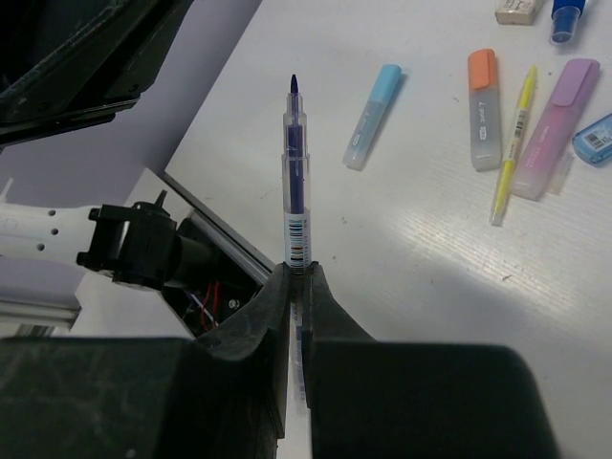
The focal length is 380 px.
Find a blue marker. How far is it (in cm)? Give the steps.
Pixel: (389, 76)
Edges: (350, 168), (394, 65)
Span in the image = sqrt((394 - 350)**2 + (168 - 65)**2) = 112 px
Actual span ~ 11.8 cm
Depth = focal length * actual span / span in the image = 380 * 11.8 / 112 = 40.0 cm
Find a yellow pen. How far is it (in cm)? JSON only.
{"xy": [519, 120], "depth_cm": 30.8}
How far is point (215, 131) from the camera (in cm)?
59.1
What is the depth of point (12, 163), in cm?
55.0
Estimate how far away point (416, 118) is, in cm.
37.8
